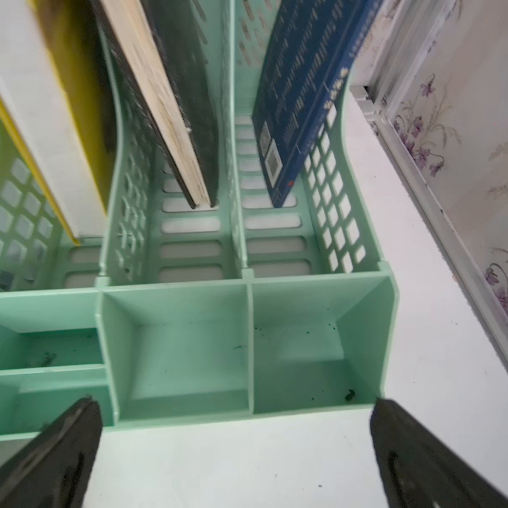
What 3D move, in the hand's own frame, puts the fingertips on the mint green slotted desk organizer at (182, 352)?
left by 1.3in, then down by 2.3in, then forward by 3.4in
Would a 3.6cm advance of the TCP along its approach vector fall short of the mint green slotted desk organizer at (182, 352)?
yes
